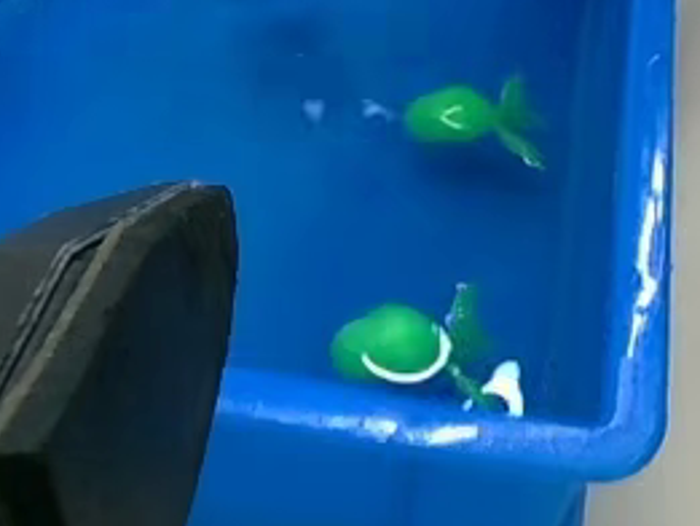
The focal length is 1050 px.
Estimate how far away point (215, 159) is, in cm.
25.7
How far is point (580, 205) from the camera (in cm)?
25.1
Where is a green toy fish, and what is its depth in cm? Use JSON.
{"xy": [451, 116], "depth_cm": 26.3}
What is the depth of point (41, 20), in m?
0.278
